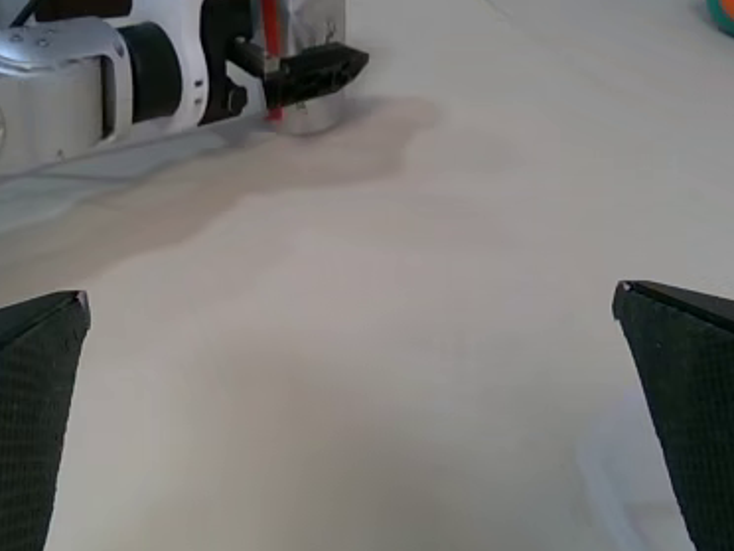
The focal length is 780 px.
farther target (the spot at (x=610, y=93), the spot at (x=385, y=196)) - the spot at (x=610, y=93)
depth reading for the spot at (x=440, y=330) - 30.9 centimetres
more distant of the spot at (x=590, y=119) / the spot at (x=8, y=425) - the spot at (x=590, y=119)
